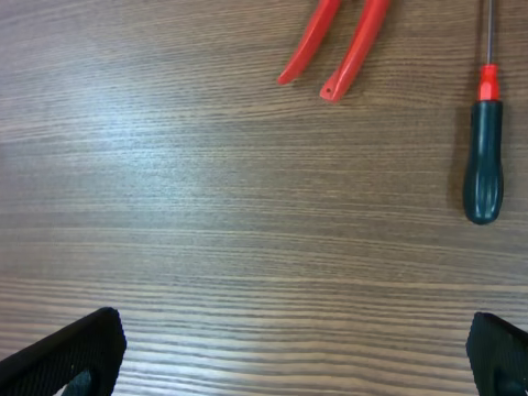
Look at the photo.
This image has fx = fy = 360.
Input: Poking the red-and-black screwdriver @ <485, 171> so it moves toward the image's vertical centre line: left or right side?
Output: right
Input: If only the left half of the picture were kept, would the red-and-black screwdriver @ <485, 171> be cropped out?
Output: yes
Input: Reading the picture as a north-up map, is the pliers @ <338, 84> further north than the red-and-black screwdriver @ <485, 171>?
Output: yes
